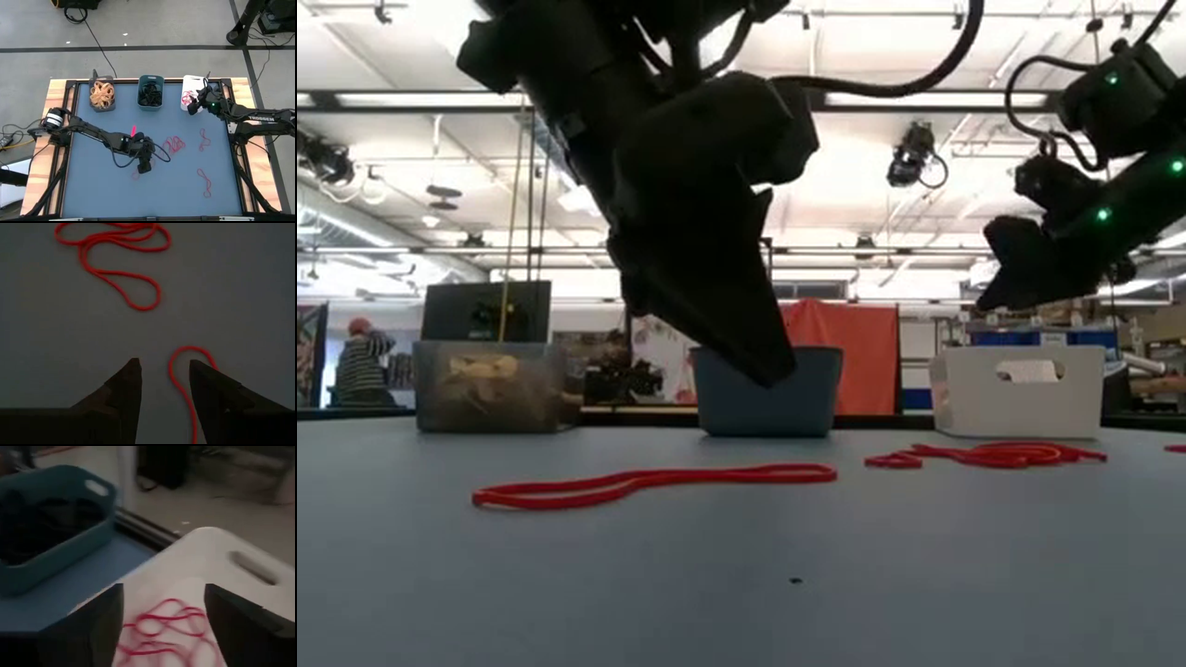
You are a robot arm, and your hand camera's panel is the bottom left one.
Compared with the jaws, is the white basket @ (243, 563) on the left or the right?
I'm going with right.
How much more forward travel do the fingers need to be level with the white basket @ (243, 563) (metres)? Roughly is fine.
About 0.11 metres along the axis.
